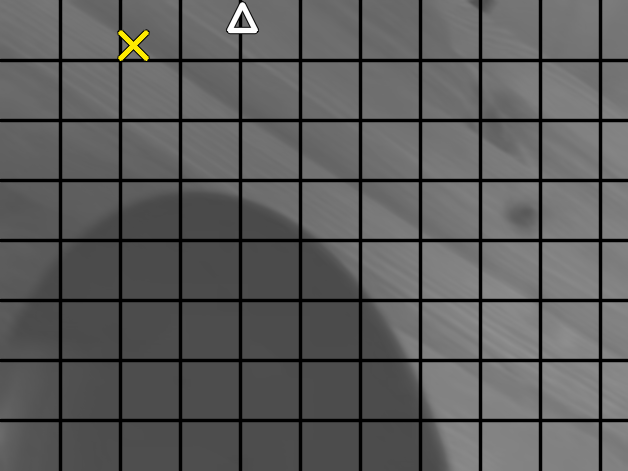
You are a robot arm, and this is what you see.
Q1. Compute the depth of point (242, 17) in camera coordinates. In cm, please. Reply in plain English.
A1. Point (242, 17) has a depth from the camera of 36.3 cm.

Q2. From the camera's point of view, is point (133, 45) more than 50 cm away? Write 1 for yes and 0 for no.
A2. 0

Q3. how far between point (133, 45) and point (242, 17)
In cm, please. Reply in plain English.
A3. From point (133, 45) to point (242, 17) it is 6.7 cm.

